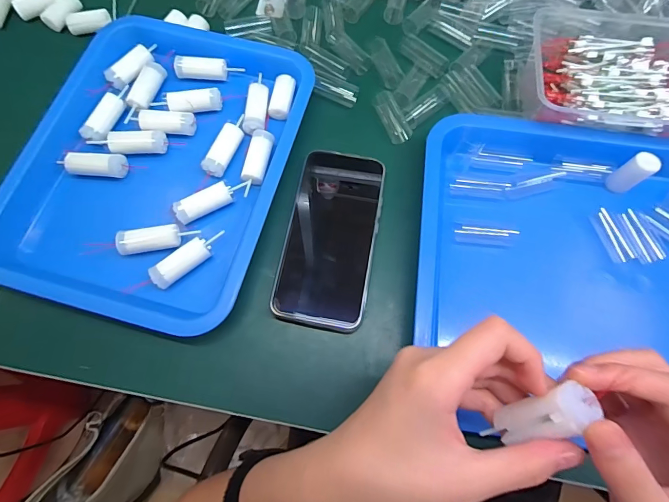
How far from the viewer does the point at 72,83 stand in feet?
1.162

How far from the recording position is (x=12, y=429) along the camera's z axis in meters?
0.796

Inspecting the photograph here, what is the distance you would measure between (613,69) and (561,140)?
8.0cm

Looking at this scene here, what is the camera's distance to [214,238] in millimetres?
332

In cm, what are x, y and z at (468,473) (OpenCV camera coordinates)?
(6.2, 10.2, 18.1)

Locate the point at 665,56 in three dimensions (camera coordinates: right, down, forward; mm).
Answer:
(346, -204, 402)

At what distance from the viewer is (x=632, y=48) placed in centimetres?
36.1

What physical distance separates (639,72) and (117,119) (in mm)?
486

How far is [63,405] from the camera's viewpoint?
2.945ft

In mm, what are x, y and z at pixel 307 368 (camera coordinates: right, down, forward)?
(-22, 92, 306)

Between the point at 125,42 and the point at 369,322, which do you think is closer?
the point at 369,322

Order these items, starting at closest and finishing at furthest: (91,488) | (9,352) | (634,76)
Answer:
(9,352) < (634,76) < (91,488)

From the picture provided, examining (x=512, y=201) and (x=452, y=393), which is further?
(x=512, y=201)

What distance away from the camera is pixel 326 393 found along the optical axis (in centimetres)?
30.3

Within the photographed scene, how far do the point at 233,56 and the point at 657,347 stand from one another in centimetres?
47.3

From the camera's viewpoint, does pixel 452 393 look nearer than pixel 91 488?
Yes

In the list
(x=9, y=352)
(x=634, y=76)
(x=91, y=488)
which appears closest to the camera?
(x=9, y=352)

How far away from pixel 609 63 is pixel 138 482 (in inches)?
41.53

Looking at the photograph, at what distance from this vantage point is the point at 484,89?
0.386 meters

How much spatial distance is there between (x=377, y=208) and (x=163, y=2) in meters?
0.364

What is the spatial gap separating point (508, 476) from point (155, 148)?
1.174 ft

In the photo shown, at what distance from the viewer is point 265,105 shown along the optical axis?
369 mm

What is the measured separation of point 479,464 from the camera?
0.183 metres
